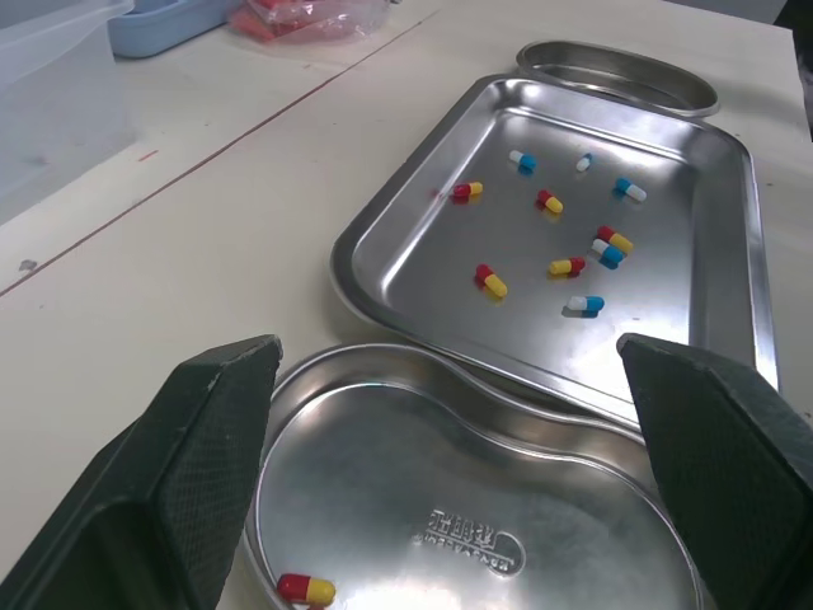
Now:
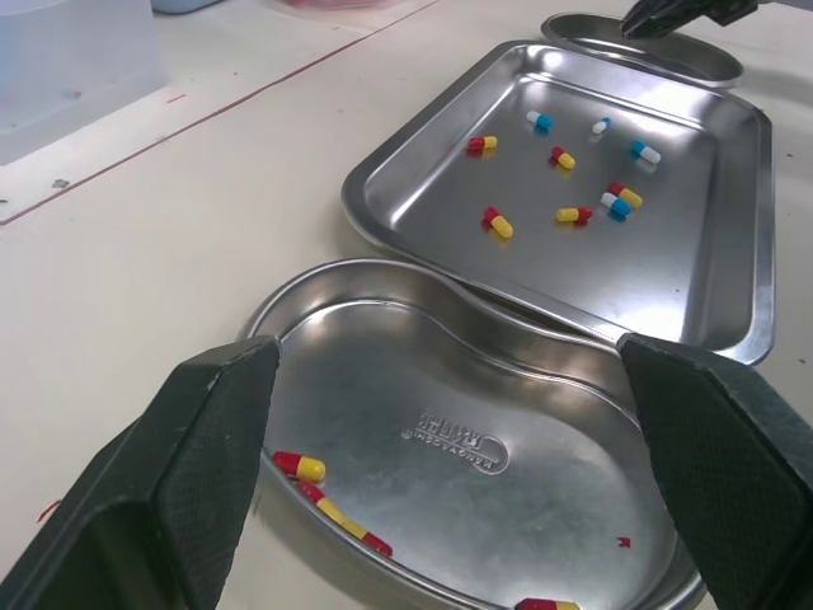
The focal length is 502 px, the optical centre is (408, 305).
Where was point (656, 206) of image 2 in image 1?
[646, 249]
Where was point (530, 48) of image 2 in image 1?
[508, 82]
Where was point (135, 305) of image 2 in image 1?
[116, 407]
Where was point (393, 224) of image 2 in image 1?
[384, 293]
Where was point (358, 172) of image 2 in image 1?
[345, 239]
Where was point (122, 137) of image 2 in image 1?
[90, 205]
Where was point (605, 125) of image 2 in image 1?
[588, 161]
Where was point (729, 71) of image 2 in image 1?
[704, 99]
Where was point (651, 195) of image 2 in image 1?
[640, 237]
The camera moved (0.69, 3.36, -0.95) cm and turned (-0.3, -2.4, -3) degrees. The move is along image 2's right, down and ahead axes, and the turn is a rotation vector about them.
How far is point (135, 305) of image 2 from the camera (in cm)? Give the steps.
Match in image 1: (116, 407)
Lens distortion: small
With the camera's turn undone = (116, 407) rotated by (0.3, 2.4, 3) degrees = (139, 387)
Parallax in y = 387 − 305 = 82 px
Pixels from centre = 387 − 305 = 82 px
Depth = (focal length × move down − pixels from centre × move ahead) ÷ parallax = (502 × 3.36 − 82 × (-0.95)) ÷ 82 = (1686.72 − (-77.9)) ÷ 82 = 1764.62 ÷ 82 = 21.5 cm
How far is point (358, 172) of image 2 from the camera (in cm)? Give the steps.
Match in image 1: (345, 239)
Lens distortion: small
With the camera's turn undone = (345, 239) rotated by (0.3, 2.4, 3) degrees = (370, 234)
Parallax in y = 234 − 172 = 62 px
Pixels from centre = 234 − 305 = -71 px
Depth = (focal length × move down − pixels from centre × move ahead) ÷ parallax = (502 × 3.36 − (-71) × (-0.95)) ÷ 62 = (1686.72 − 67.45) ÷ 62 = 1619.27 ÷ 62 = 26.1 cm
